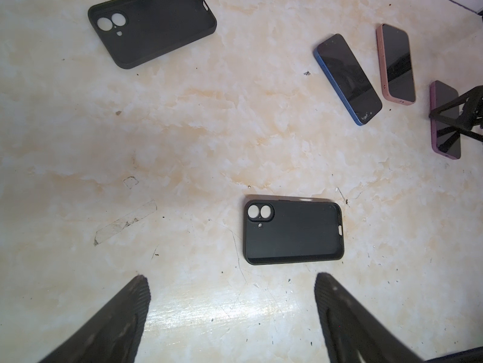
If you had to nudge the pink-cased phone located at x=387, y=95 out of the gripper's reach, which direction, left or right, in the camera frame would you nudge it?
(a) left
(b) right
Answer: b
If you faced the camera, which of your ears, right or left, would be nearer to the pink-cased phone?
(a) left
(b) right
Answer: a
